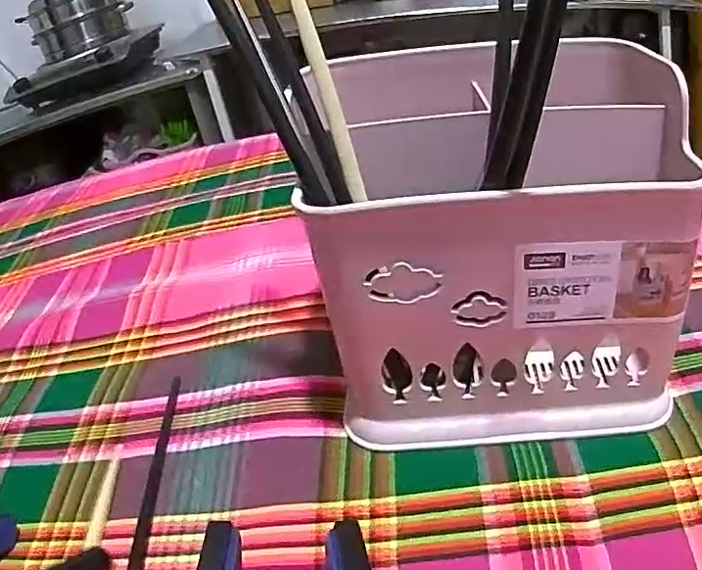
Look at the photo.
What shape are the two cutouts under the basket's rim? Cloud shapes
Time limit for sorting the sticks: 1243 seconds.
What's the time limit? 1243 seconds
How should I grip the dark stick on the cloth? Close the jaws gently across its thin width near the middle, then lift it straight up.
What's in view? A pink basket holding dark and pale sticks, more sticks lying on a plaid tablecloth, gripper tips, and metal counters with a stacked pot behind.
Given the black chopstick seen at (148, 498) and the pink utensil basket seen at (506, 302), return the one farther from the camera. the black chopstick
